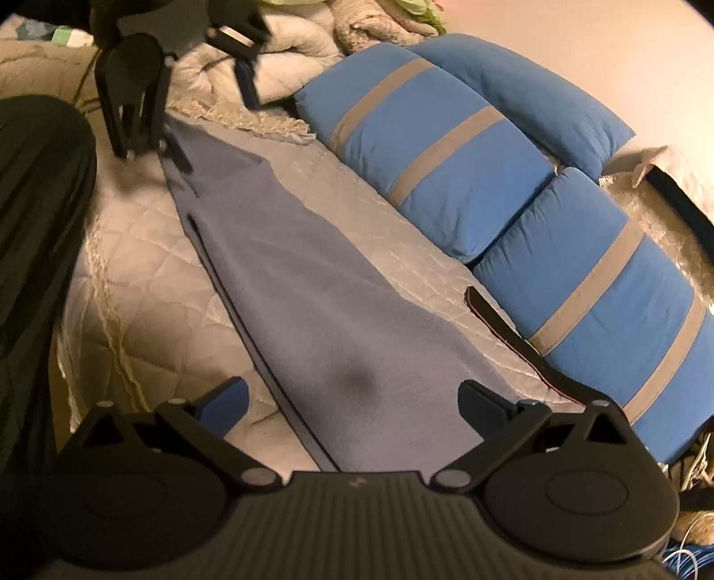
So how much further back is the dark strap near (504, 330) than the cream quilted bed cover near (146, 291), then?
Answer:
Taking the cream quilted bed cover near (146, 291) as the reference, the dark strap near (504, 330) is farther away by 29.0 cm.
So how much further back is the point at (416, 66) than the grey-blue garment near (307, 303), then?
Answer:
Taking the grey-blue garment near (307, 303) as the reference, the point at (416, 66) is farther away by 37.6 cm.
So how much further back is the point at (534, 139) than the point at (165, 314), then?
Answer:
Taking the point at (165, 314) as the reference, the point at (534, 139) is farther away by 43.9 cm.
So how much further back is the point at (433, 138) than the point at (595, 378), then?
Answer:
Taking the point at (595, 378) as the reference, the point at (433, 138) is farther away by 15.0 cm.
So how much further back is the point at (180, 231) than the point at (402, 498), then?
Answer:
Taking the point at (402, 498) as the reference, the point at (180, 231) is farther away by 18.3 cm.
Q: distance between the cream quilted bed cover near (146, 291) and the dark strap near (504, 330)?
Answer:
From the cream quilted bed cover near (146, 291) to the dark strap near (504, 330) it is 46.7 cm.
